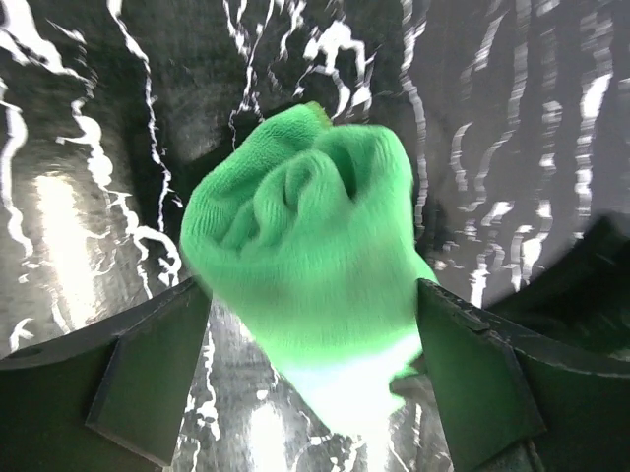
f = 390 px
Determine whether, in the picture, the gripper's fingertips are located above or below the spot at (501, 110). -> Below.
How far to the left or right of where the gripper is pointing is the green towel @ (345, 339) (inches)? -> Right 0.5 inches.
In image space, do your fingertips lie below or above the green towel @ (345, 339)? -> Above.
